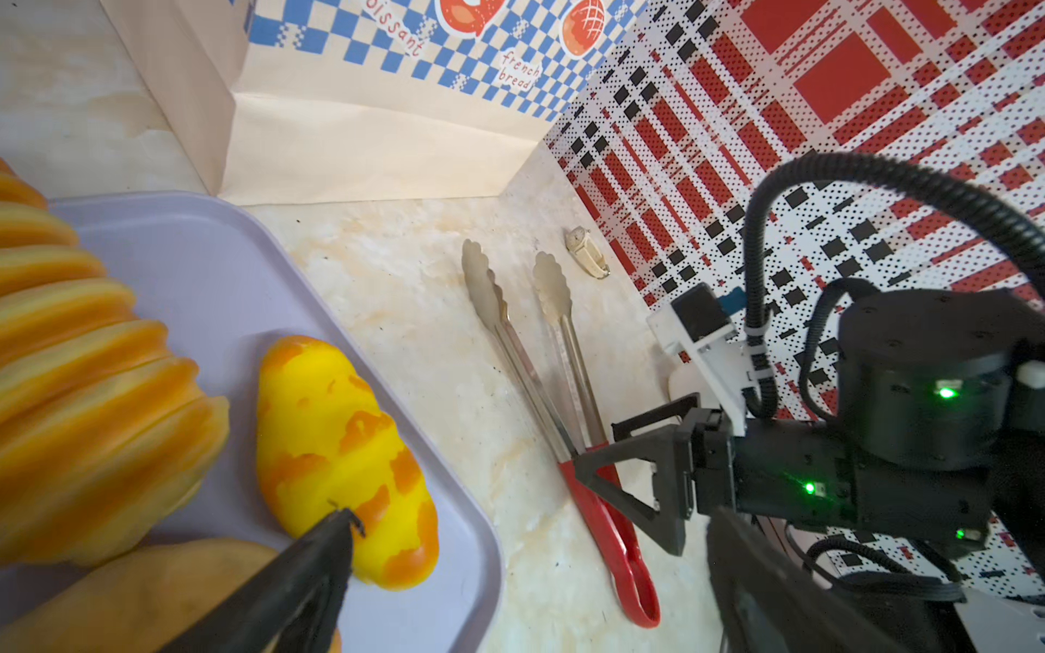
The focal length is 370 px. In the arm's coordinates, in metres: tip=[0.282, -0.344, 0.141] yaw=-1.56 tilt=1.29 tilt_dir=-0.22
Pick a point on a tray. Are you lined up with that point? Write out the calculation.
Tray: pixel (212, 275)
Spot straight below the gripper: (348, 605)
Gap right in the image ≈ -0.114 m
Gap up in the image ≈ 0.124 m
Image right, in the arm's axes = (cos(yaw), sin(yaw)) = (cos(-1.56), sin(-1.56)) = (0.011, -1.000)
Image up, in the arm's axes = (-sin(yaw), cos(yaw)) = (1.000, 0.011)
Move = gap right × image right + gap up × image up = -0.114 × (0.011, -1.000) + 0.124 × (1.000, 0.011) = (0.123, 0.115) m
New position = tip + move = (0.282, -0.344) + (0.123, 0.115) = (0.405, -0.229) m
Distance to move = √(0.123² + 0.115²) = 0.168 m
Lined up (within 0.02 m)? 0.168 ≥ 0.02, so no
